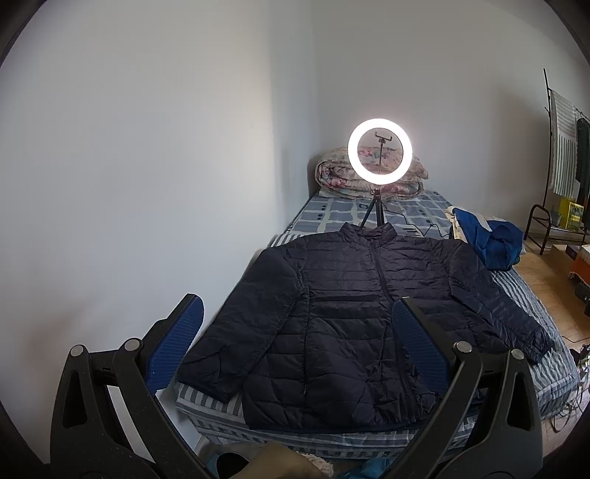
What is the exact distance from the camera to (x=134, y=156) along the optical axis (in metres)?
0.271

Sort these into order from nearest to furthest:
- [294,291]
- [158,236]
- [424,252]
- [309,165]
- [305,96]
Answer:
[158,236] → [294,291] → [424,252] → [305,96] → [309,165]

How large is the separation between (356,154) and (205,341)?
788mm

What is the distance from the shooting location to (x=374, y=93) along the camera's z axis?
1509 mm

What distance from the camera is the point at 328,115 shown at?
1661mm

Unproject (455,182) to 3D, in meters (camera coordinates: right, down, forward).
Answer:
(1.433, -0.454, 1.629)

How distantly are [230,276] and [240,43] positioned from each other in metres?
0.684

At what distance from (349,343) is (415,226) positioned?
0.808m

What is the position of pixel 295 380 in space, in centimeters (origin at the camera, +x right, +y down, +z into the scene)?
(0.1, 25.7, 34.1)

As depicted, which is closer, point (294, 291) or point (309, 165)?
point (294, 291)

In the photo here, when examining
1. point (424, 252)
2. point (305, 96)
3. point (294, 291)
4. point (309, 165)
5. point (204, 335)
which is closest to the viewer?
point (204, 335)

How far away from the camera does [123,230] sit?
0.886ft

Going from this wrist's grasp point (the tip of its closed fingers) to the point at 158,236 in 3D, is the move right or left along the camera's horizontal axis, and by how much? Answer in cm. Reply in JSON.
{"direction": "left", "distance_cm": 23.7}

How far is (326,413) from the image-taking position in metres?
0.268

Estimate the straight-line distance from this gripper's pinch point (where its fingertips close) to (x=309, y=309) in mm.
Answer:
404

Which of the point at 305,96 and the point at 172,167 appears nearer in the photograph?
the point at 172,167

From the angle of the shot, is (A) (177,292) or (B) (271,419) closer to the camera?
(B) (271,419)

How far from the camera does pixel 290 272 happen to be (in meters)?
0.617

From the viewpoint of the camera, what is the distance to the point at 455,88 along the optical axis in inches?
50.58

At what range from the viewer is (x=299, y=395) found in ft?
1.016

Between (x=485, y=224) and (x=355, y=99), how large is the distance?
4.582 ft

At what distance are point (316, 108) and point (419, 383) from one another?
5.900 ft

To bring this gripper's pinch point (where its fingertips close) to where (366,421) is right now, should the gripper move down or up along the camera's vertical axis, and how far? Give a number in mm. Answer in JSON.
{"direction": "down", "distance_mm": 253}

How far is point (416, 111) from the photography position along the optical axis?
4.872 ft

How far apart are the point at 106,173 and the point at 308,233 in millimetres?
819

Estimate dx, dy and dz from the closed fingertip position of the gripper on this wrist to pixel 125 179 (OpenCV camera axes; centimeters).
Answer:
(-25.1, -11.5, 13.3)

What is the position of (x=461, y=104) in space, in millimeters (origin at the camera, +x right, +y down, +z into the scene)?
(1435, -1114, 1333)
